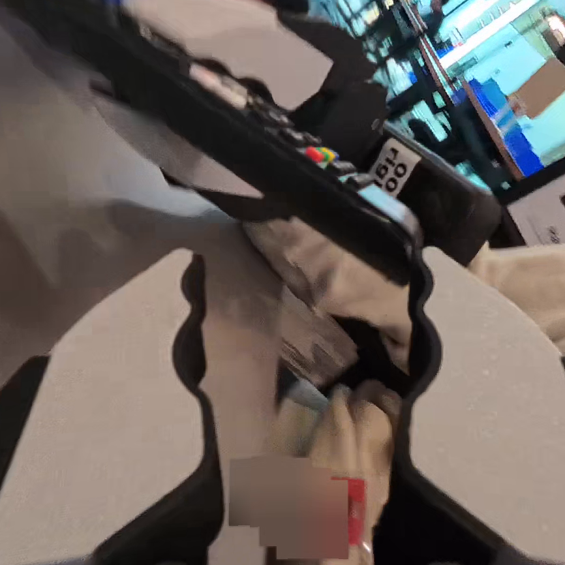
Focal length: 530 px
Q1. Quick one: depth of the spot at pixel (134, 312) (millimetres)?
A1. About 104 millimetres.

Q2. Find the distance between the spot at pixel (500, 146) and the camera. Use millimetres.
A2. Estimated at 2116 millimetres.

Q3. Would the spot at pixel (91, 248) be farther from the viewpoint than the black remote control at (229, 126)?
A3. Yes

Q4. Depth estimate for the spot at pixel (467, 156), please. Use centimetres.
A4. About 273.6 centimetres.

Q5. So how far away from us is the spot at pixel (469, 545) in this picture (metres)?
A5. About 0.063 metres.

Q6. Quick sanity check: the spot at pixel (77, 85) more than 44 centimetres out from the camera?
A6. No

